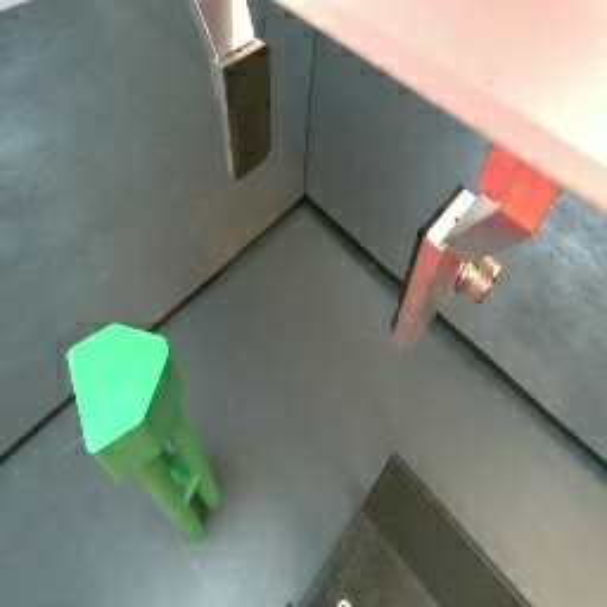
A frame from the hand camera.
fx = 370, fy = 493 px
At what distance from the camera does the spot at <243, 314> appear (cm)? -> 34.4 centimeters
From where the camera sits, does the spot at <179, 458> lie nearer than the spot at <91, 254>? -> yes
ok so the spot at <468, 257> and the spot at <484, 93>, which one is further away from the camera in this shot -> the spot at <468, 257>
